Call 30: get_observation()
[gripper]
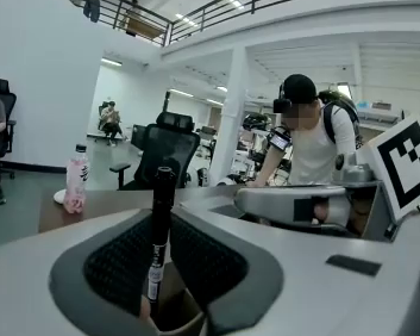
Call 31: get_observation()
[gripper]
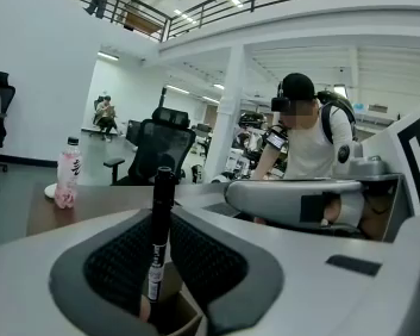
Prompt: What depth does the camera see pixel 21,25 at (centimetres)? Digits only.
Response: 85

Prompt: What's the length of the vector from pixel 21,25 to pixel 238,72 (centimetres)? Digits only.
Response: 292

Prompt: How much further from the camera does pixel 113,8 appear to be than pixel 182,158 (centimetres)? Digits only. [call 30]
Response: 107

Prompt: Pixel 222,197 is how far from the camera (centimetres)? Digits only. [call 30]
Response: 97

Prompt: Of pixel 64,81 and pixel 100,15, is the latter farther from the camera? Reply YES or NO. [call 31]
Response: YES.

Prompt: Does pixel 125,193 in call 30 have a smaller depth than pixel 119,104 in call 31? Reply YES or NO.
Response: YES.

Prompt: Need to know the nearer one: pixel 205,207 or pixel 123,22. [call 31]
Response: pixel 205,207

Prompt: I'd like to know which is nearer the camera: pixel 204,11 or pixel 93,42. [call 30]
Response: pixel 93,42

